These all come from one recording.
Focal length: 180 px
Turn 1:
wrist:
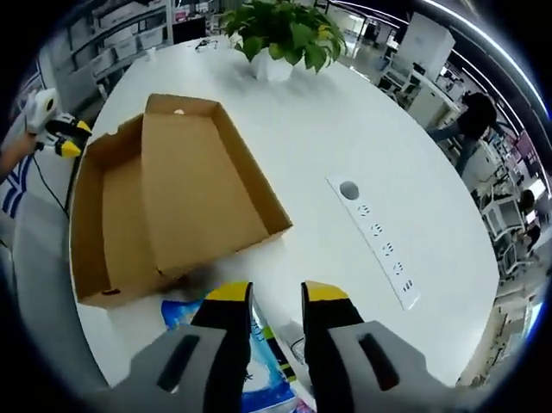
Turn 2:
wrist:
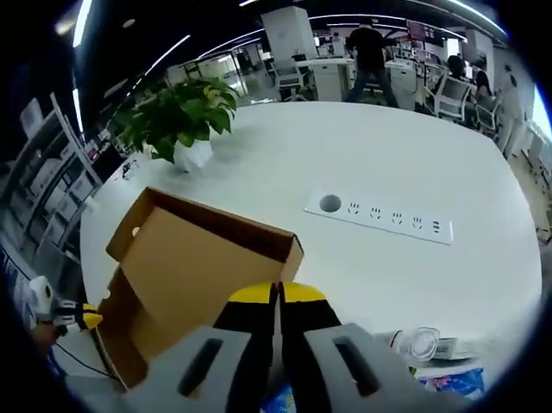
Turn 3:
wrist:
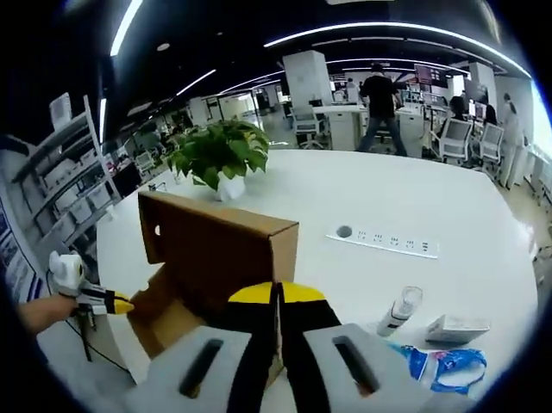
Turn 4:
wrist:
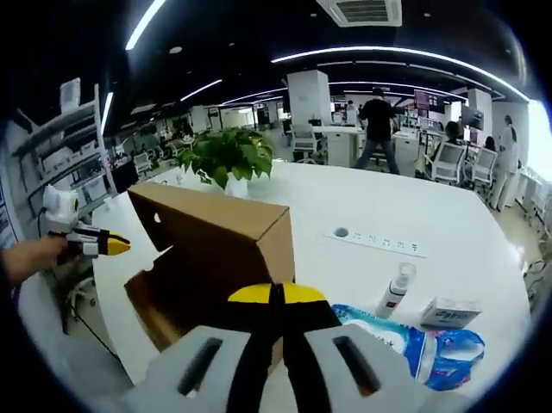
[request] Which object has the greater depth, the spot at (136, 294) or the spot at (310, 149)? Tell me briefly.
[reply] The spot at (310, 149) sits farther back.
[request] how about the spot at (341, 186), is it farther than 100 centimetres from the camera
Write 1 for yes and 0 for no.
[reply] 0
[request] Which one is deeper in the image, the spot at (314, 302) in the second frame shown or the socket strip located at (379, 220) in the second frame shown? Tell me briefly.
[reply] The socket strip located at (379, 220) in the second frame shown sits farther back.
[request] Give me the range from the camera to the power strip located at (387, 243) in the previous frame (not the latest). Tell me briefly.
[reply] Its depth is about 35.2 centimetres.
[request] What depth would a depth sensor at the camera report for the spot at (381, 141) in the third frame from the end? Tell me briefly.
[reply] 42.4 centimetres, roughly.
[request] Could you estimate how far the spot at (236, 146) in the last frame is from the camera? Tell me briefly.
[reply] About 59.9 centimetres from the camera.
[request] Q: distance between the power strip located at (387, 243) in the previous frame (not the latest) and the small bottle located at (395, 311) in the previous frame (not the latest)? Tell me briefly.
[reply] Best guess: 22.1 centimetres.
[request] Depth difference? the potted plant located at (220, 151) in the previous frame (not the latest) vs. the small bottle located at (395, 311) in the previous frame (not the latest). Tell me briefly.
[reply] Around 38.4 centimetres, I think.
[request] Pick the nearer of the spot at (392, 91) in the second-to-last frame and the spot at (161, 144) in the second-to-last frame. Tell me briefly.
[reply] The nearer one is the spot at (392, 91) in the second-to-last frame.
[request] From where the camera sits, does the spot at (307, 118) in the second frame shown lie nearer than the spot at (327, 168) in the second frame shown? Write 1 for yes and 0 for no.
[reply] 0
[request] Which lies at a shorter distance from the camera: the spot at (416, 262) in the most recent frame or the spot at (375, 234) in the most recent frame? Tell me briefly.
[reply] The spot at (416, 262) in the most recent frame is in front.
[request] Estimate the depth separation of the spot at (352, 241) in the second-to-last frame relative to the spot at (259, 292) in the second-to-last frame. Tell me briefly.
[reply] by 29.4 centimetres
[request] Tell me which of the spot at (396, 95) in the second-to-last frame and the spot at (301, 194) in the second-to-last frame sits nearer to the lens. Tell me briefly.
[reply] The spot at (301, 194) in the second-to-last frame is nearer.
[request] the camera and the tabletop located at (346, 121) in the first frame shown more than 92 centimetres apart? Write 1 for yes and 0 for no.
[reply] 0
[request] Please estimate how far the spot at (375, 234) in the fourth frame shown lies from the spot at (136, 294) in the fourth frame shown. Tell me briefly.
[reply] The distance is about 59.0 centimetres.
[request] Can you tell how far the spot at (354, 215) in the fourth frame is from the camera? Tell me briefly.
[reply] Depth: 53.3 centimetres.
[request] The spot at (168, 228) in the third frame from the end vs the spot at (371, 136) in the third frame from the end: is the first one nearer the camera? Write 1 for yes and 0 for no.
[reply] 1
